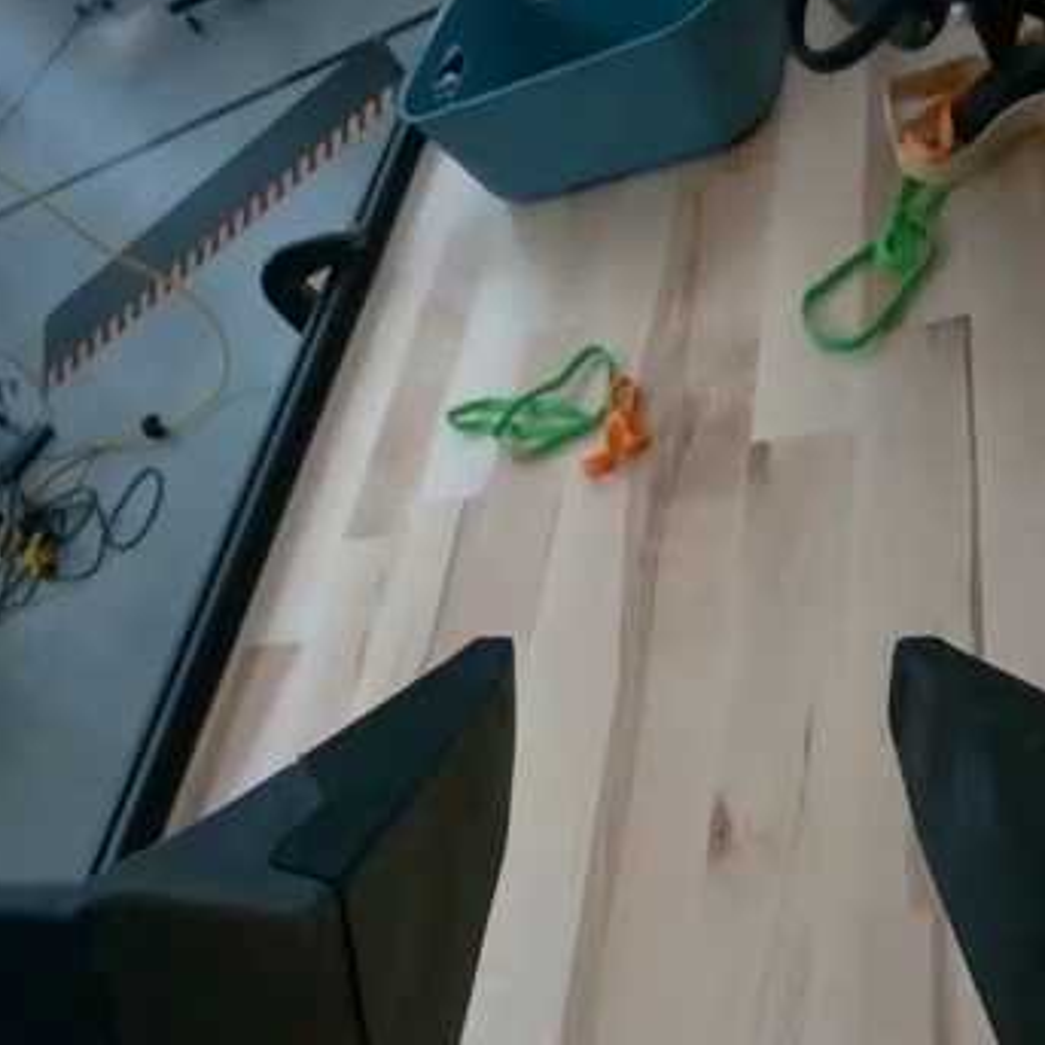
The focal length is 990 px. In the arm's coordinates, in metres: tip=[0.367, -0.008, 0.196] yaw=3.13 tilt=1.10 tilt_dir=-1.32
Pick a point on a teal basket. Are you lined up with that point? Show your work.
Teal basket: at (580, 86)
Spot straight below the gripper: (1027, 1031)
Gap right in the picture ≈ -0.091 m
Gap up in the picture ≈ 0.408 m
Picture right, in the arm's axes = (cos(yaw), sin(yaw)) = (cos(3.13), sin(3.13)) = (-1.000, 0.012)
Picture up, in the arm's axes = (-sin(yaw), cos(yaw)) = (-0.012, -1.000)
Move = gap right × picture right + gap up × picture up = -0.091 × (-1.000, 0.012) + 0.408 × (-0.012, -1.000) = (0.086, -0.409) m
Target = tip + move = (0.367, -0.008) + (0.086, -0.409) = (0.453, -0.417) m
Distance to move = √(0.086² + (-0.409)²) = 0.418 m
Lined up (within 0.02 m)? 0.418 ≥ 0.02, so no
